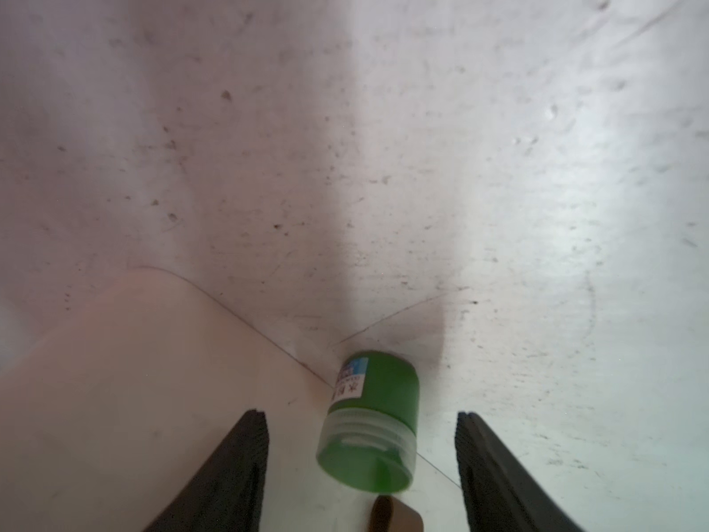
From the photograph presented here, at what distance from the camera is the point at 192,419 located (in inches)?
3.73

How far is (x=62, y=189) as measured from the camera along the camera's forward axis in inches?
3.96

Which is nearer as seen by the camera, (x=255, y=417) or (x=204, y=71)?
(x=204, y=71)

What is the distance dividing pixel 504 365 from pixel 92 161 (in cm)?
14.6

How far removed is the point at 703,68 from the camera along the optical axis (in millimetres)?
49

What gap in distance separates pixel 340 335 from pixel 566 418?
9.5 cm

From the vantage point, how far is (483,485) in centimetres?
7.8

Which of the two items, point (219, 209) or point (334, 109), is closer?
point (334, 109)

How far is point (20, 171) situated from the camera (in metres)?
0.100

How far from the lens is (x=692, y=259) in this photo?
0.068m

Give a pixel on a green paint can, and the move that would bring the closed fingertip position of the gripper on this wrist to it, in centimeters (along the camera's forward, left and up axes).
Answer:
(380, 392), offset (0.4, -0.4, 0.9)

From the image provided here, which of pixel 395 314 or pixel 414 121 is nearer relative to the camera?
pixel 414 121

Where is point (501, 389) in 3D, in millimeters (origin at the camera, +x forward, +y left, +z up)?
(112, -57, -44)

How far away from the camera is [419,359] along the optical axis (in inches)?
4.42

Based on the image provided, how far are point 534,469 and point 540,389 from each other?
0.208 feet

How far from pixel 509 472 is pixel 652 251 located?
6.1 centimetres

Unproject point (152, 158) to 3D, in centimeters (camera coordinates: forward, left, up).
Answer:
(8.6, 5.7, 2.8)

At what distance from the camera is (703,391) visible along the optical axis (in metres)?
0.092
